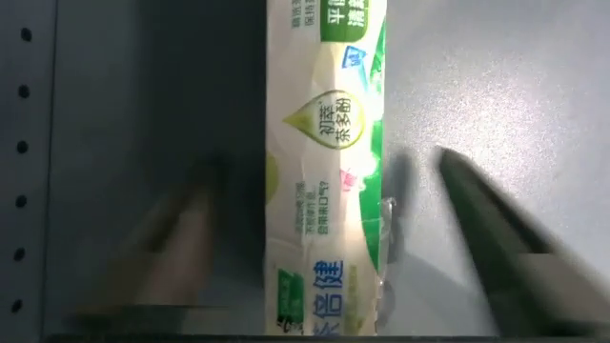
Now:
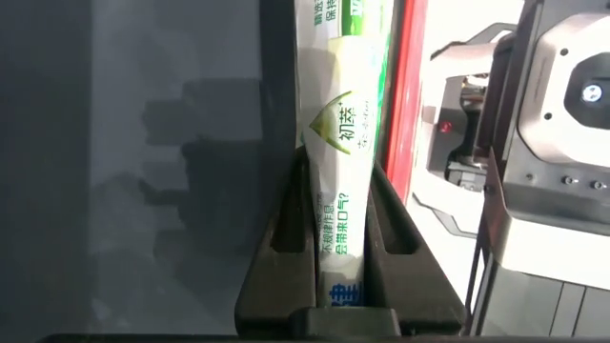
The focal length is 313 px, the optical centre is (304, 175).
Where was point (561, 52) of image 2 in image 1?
out of view
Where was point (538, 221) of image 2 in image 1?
out of view
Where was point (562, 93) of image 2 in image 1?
out of view
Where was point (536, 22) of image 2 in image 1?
out of view
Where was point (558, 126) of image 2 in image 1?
out of view
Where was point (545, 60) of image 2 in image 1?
out of view
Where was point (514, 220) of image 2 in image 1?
out of view
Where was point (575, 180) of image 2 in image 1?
out of view
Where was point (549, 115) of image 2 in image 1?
out of view
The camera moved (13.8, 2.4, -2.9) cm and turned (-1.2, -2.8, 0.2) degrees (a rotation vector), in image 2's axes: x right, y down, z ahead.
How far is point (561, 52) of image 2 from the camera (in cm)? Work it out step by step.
Same point in image 1: out of view, so can't triangulate
Depth by eye: about 28.9 cm
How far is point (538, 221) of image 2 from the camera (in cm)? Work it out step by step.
Same point in image 1: out of view, so can't triangulate
Depth by eye: about 28.2 cm
